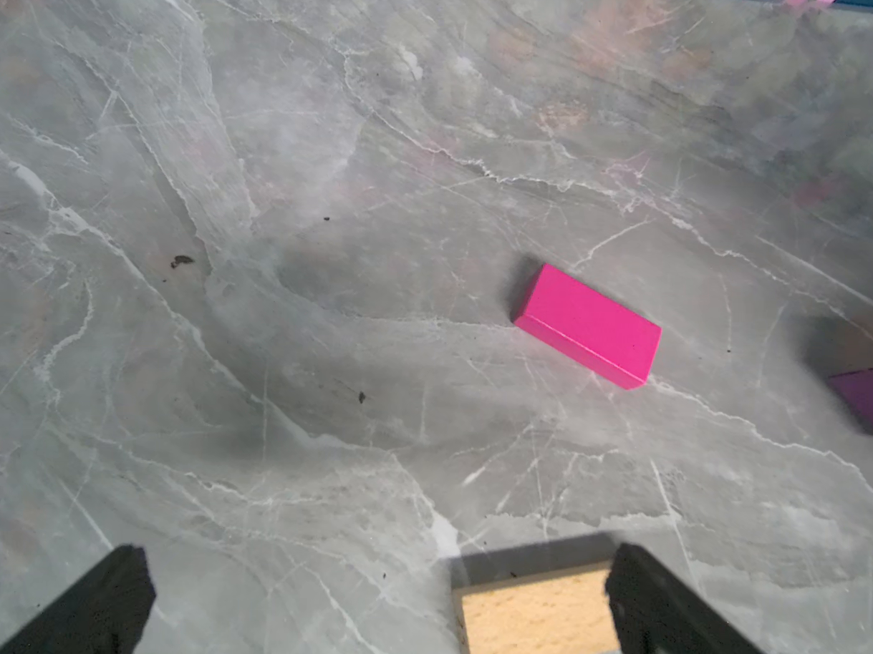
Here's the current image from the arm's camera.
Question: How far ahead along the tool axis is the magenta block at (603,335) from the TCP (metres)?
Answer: about 0.126 m

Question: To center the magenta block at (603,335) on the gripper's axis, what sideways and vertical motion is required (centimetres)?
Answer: right 9.7 cm, down 2.6 cm

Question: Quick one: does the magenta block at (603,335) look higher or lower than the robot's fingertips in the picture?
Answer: higher

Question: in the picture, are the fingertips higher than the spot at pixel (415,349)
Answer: no

